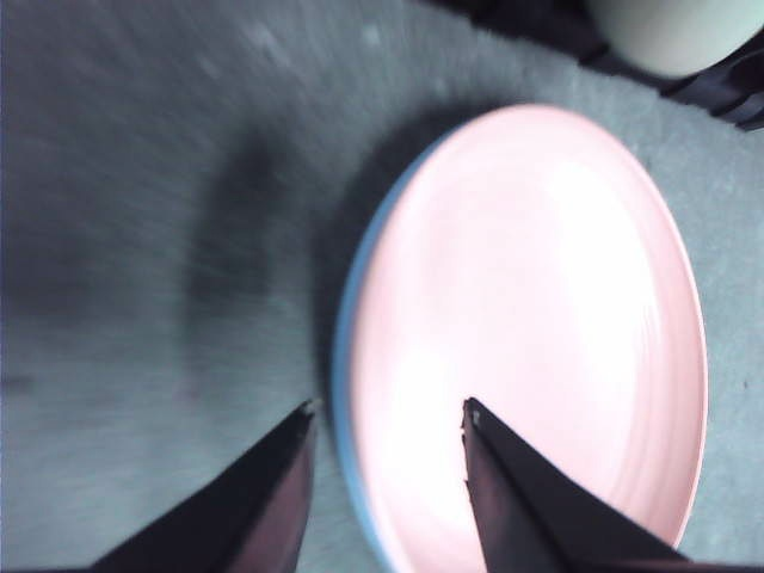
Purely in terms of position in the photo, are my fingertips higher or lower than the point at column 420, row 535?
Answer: Higher.
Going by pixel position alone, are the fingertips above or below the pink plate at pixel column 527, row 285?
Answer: Below.
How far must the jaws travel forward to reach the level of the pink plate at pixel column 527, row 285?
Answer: 11.8 cm.
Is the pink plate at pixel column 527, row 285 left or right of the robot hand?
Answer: Right.
